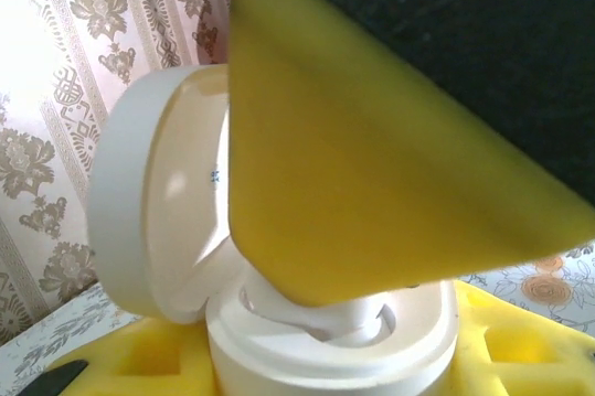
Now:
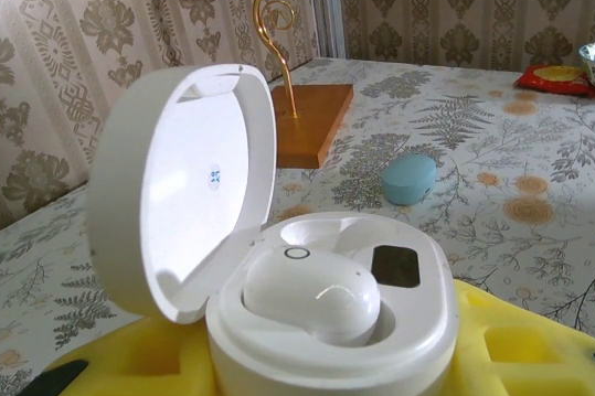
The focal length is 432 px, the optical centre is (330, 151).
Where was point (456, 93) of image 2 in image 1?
hidden
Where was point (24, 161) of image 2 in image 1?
[60, 253]
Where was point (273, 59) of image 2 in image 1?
hidden
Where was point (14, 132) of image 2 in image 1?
[52, 226]
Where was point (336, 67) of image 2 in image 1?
hidden
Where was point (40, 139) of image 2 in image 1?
[74, 231]
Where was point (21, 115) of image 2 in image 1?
[58, 209]
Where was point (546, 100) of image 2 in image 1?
hidden
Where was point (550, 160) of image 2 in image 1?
hidden
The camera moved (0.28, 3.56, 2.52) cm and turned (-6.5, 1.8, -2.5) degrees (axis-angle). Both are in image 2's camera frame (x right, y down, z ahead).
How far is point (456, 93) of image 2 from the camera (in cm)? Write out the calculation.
Same point in image 1: hidden, so can't triangulate
Depth by eye ≈ 60.8 cm
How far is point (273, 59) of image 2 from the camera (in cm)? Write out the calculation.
Same point in image 1: hidden, so can't triangulate
Depth by eye ≈ 76.1 cm
